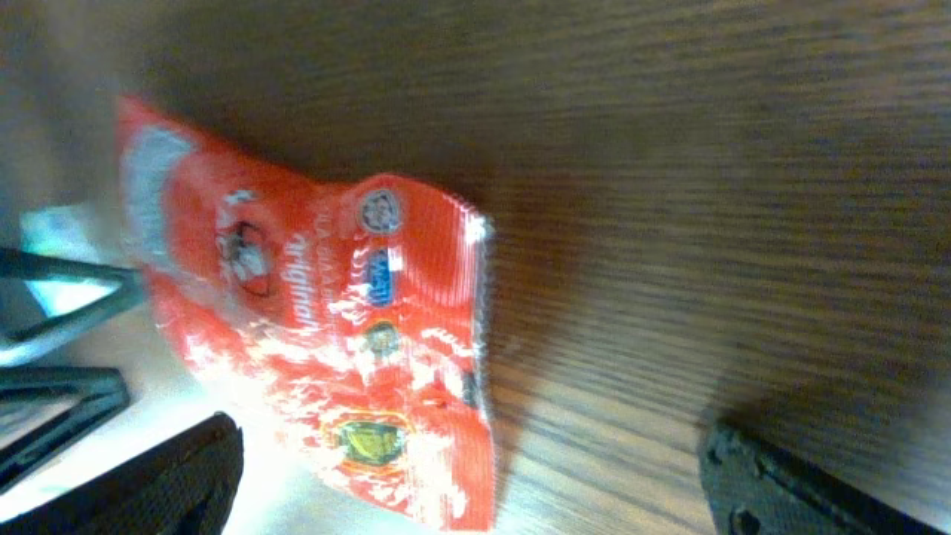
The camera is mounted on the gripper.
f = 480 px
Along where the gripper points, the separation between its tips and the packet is 4 cm.
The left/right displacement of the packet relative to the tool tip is 4 cm to the left.
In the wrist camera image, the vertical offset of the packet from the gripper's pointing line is 2 cm up.
